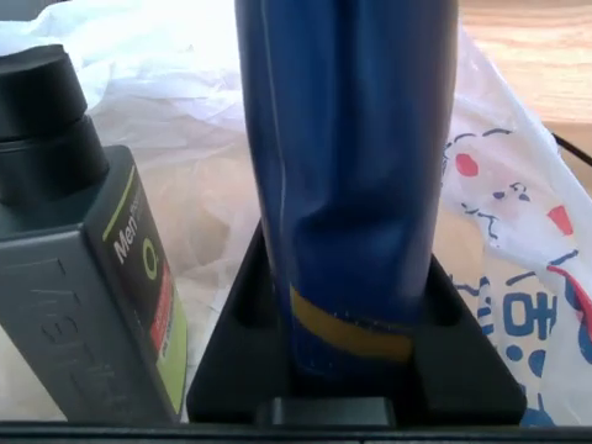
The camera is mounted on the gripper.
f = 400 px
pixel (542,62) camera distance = 350 millimeters
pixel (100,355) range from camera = 119 millimeters
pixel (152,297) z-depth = 135 millimeters
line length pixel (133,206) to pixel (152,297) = 32 millimeters
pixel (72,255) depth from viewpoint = 103 millimeters
